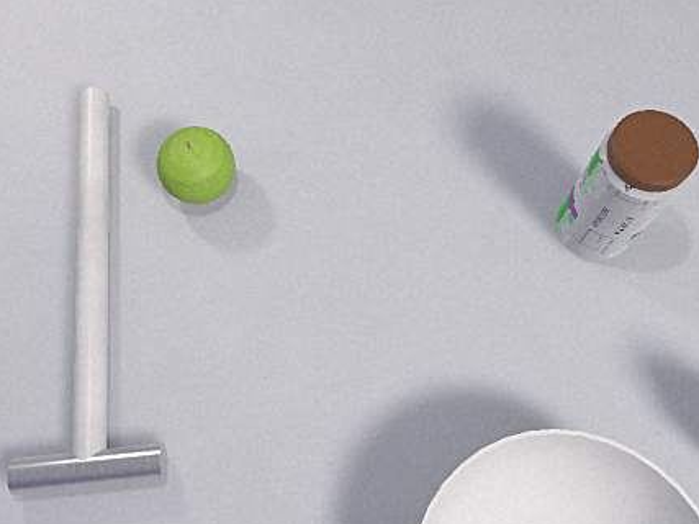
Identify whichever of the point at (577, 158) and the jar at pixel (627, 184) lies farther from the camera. The point at (577, 158), it's more distant.
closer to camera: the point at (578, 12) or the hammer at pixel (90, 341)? Going with the hammer at pixel (90, 341).
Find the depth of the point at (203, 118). The point at (203, 118) sits about 0.667 m away.
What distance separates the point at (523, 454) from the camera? Around 0.522 m.
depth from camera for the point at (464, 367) 0.588 m or so.
